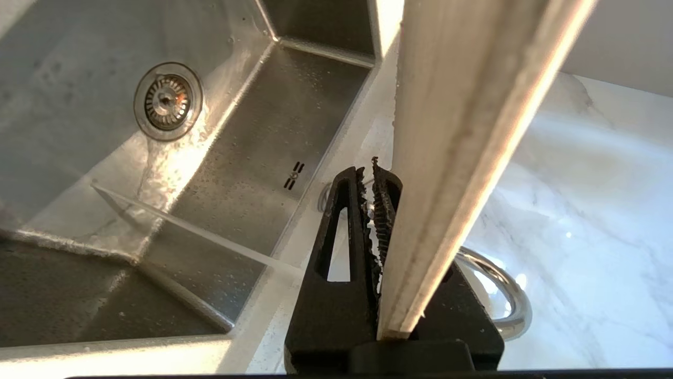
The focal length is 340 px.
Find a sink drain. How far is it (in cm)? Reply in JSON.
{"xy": [169, 96], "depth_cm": 48.8}
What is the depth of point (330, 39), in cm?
59.2
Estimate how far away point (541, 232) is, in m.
0.548
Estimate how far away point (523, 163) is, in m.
0.596
